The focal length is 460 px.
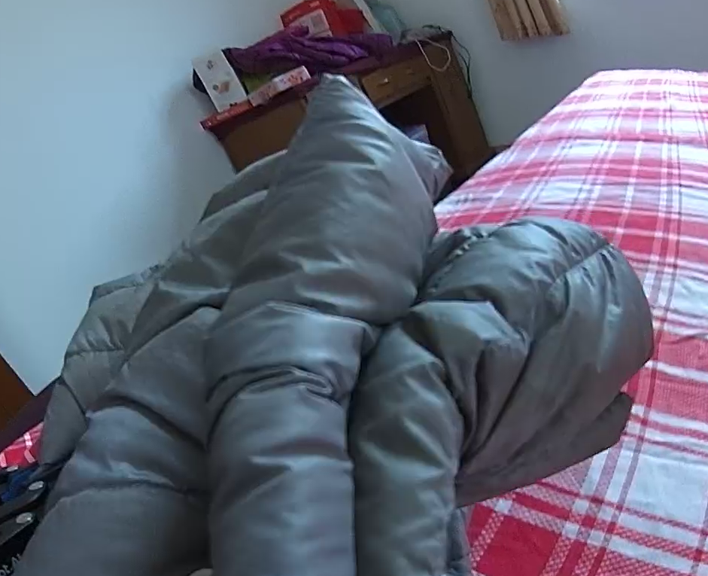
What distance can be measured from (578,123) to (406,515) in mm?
794

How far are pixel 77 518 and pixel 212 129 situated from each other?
1.927 meters

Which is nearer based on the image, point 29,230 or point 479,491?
point 479,491

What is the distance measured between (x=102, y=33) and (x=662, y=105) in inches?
71.88

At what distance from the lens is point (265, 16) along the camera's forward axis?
1944 millimetres

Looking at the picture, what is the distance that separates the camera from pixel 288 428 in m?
0.077

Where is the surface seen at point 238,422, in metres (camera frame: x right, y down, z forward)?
(-0.021, 0.024, 0.079)

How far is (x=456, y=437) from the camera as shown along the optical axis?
0.294ft

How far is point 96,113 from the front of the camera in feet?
4.806

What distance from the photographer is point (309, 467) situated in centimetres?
7.3

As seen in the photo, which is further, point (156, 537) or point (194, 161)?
point (194, 161)

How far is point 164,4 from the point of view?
5.237ft

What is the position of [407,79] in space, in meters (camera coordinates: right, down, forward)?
(0.237, -0.900, 1.829)

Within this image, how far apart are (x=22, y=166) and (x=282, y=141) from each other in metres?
0.947

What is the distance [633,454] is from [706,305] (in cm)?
14.4

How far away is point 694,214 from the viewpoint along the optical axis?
349 mm

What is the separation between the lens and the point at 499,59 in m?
2.001

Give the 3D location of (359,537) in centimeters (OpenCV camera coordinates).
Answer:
(0.2, 4.4, 7.3)

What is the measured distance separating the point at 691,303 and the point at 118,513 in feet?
1.146

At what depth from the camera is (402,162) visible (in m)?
0.127

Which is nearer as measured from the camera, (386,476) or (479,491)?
(386,476)

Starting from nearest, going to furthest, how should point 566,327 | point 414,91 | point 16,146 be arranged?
point 566,327, point 16,146, point 414,91

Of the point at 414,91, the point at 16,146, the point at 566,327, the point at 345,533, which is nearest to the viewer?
the point at 345,533
